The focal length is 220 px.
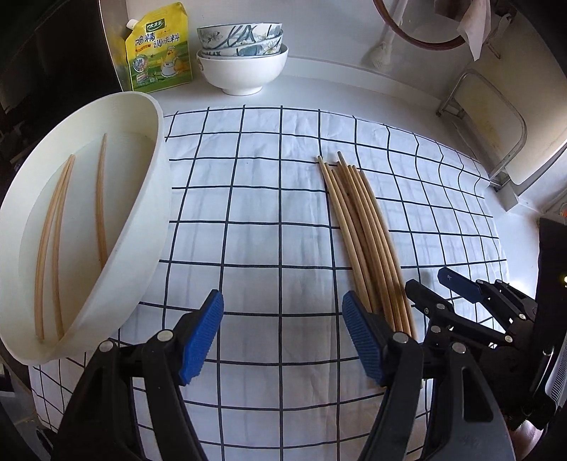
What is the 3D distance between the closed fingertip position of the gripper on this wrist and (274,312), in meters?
0.039

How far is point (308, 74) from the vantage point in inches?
12.88

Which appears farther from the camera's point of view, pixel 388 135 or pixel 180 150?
pixel 388 135

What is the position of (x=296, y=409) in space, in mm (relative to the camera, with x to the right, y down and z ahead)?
(11, 133, 129)

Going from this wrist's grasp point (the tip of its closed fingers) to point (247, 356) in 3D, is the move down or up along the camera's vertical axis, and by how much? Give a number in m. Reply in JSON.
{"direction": "down", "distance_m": 0.055}

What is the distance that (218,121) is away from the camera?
0.763 feet

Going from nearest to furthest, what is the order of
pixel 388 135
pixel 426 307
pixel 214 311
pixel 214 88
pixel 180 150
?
pixel 214 311, pixel 426 307, pixel 180 150, pixel 388 135, pixel 214 88

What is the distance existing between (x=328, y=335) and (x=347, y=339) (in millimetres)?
18

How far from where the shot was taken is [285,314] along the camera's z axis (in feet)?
0.529

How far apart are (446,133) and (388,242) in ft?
1.193

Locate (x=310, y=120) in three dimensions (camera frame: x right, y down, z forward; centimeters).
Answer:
(3.5, -14.5, 24.0)

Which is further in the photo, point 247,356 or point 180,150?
point 180,150

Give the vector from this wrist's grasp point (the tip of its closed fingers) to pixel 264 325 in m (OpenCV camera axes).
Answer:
(-0.014, 0.032, 0.026)

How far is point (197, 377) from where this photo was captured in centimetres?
13.3

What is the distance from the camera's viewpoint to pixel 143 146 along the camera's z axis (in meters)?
0.190

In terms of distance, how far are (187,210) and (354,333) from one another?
0.173 m

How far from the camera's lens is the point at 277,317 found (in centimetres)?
16.0

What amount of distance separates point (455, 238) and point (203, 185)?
303mm

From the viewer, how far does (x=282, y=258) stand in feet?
0.591

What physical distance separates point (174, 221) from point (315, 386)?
18.8cm

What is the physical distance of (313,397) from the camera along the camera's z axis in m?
0.135

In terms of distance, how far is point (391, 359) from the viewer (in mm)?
66

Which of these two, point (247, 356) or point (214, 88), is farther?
point (214, 88)

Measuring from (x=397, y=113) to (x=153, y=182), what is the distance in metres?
0.415

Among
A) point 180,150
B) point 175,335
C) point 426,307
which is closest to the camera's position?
point 175,335

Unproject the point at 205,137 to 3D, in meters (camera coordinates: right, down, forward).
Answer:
(-0.092, -0.118, 0.227)

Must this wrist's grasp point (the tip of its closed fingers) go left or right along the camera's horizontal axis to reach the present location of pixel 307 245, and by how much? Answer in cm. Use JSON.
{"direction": "right", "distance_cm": 2.2}
